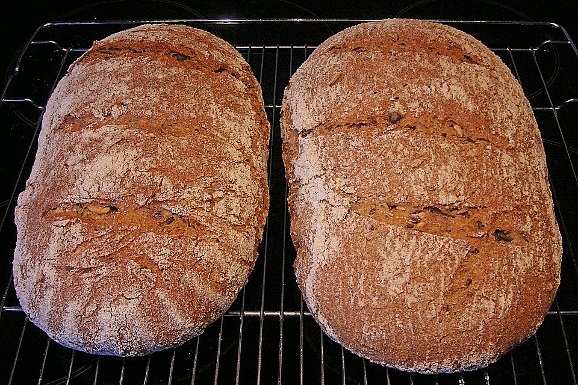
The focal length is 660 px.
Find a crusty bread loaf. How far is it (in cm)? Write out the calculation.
Location: (418, 197)
Edges: (375, 24), (462, 368)
Span in the image = sqrt((462 - 375)**2 + (368 - 24)**2) = 355 px
Real span ~ 23.0 cm
Distance from the camera = focal length * real span / span in the image = 660 * 23.0 / 355 = 42.8 cm
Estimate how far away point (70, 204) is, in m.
0.430
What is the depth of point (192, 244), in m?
0.425
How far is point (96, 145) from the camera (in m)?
0.438
